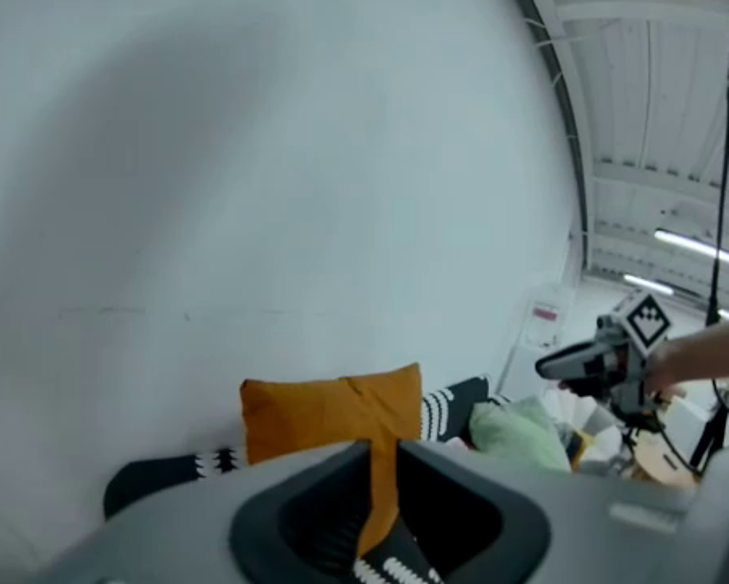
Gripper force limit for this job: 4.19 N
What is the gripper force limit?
4.19 N
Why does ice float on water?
Ice floats because it is less dense than liquid water.
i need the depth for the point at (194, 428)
~43.9 cm
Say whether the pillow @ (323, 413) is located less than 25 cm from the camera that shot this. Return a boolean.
False
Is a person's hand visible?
Yes, a hand is visible on the right.
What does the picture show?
A wide-angle gripper view shows an orange pillow and black-and-white patterned fabric against a white wall, with a hand holding another device on the right.
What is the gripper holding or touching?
The gripper's jaws are around part of the orange pillow, though it's unclear whether they are gripping it.
